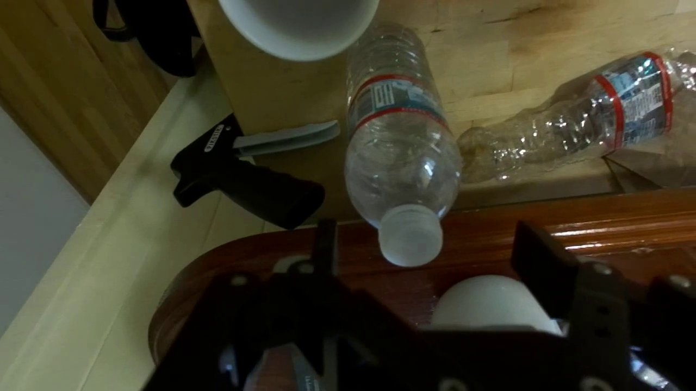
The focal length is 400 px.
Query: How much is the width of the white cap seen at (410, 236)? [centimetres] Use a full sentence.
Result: The real-world width of the white cap seen at (410, 236) is close to 2.8 centimetres.
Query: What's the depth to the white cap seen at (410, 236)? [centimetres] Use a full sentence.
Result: The white cap seen at (410, 236) is at a depth of 17.3 centimetres.
